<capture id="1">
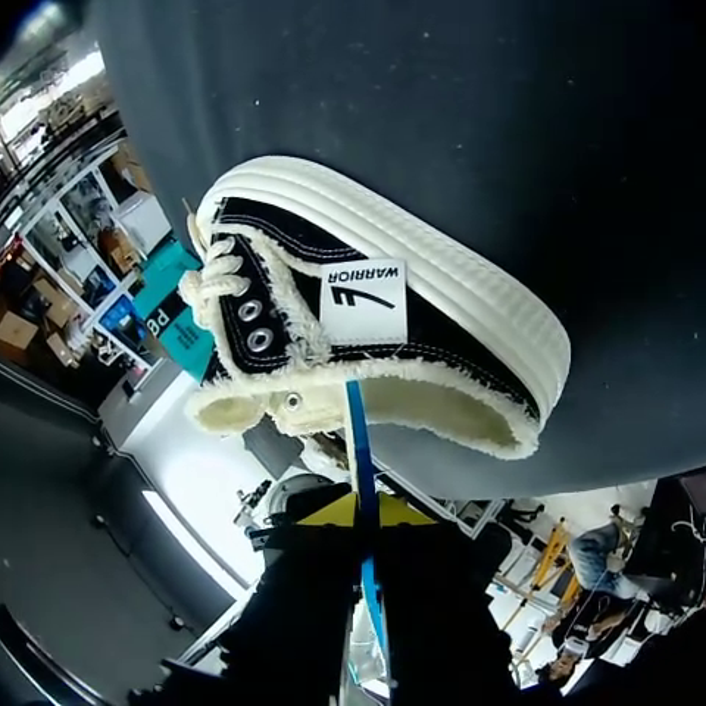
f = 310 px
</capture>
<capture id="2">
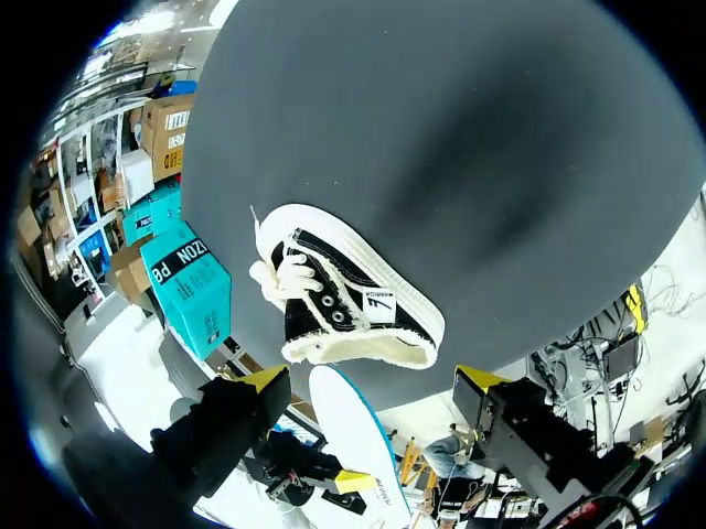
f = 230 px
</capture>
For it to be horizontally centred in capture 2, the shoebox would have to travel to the right.
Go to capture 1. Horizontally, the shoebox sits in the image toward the left.
